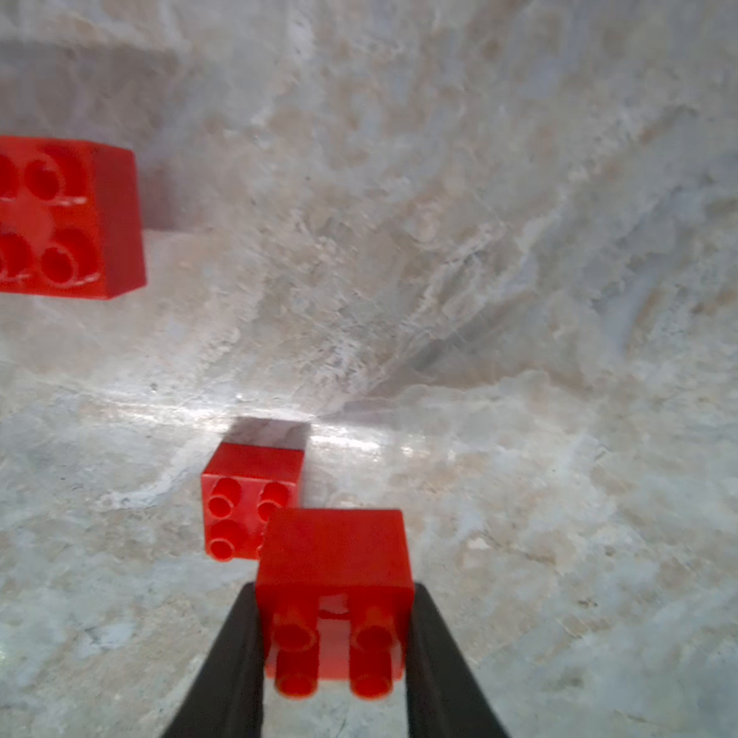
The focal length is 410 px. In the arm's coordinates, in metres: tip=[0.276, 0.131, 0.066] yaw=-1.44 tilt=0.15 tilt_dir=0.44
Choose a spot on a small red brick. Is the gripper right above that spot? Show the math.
Small red brick: at (334, 555)
Spot straight below the gripper: (349, 606)
Error right in the picture ~ -0.003 m
Error up in the picture ~ 0.017 m
Picture right, in the arm's axes = (cos(yaw), sin(yaw)) = (cos(-1.44), sin(-1.44)) = (0.130, -0.991)
Picture up, in the arm's axes = (-sin(yaw), cos(yaw)) = (0.991, 0.130)
Move = error right * picture right + error up * picture up = -0.003 * (0.130, -0.991) + 0.017 * (0.991, 0.130) = (0.016, 0.005) m
New position = tip + move = (0.276, 0.131) + (0.016, 0.005) = (0.292, 0.136) m
Distance to move = sqrt(0.016**2 + 0.005**2) = 0.017 m
Lined up (within 0.02 m)? 0.017 < 0.02, so yes
